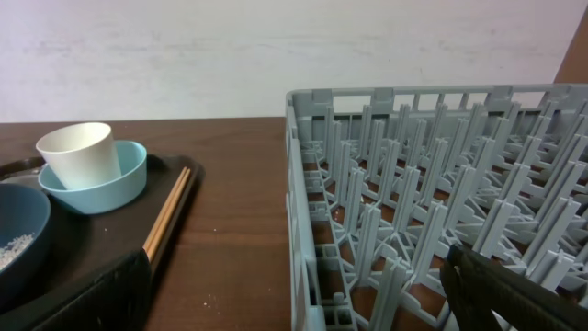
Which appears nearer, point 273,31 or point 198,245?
point 198,245

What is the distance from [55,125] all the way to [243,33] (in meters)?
0.423

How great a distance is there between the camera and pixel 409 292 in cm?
26.0

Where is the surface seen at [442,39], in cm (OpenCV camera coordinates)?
(28.0, -23.0, 54.7)

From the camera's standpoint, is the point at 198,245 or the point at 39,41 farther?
the point at 39,41

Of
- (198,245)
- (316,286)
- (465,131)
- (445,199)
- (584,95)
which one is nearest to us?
(316,286)

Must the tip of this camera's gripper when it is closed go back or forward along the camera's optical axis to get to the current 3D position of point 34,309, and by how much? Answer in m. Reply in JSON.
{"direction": "back", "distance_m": 0.036}

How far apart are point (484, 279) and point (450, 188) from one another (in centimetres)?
33.5

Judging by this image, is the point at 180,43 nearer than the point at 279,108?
Yes

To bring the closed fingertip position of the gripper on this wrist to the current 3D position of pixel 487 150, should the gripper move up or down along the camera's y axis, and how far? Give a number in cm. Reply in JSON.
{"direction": "up", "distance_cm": 5.0}

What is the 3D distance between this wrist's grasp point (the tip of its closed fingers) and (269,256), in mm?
223

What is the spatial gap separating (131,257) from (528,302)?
100 millimetres

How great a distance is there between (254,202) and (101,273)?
0.309 m

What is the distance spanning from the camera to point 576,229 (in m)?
0.308

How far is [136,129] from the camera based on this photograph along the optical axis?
1.877ft

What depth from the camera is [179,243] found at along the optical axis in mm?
323

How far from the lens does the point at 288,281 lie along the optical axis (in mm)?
281

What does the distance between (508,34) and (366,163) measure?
0.383 meters

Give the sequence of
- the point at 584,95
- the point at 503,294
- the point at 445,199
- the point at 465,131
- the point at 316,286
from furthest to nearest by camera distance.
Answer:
1. the point at 584,95
2. the point at 465,131
3. the point at 445,199
4. the point at 316,286
5. the point at 503,294

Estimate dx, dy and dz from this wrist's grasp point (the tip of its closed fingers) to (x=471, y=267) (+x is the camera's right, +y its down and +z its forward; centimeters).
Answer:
(5.0, -0.7, -1.3)

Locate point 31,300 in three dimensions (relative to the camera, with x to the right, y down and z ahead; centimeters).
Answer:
(-23.0, 12.1, 26.2)

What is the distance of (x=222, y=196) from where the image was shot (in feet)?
1.292

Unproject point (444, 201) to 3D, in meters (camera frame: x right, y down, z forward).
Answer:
(0.190, 0.047, 0.369)

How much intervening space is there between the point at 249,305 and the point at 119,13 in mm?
532

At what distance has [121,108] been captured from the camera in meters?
0.603

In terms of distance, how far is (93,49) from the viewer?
0.544 meters

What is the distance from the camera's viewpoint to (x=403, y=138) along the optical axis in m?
0.466
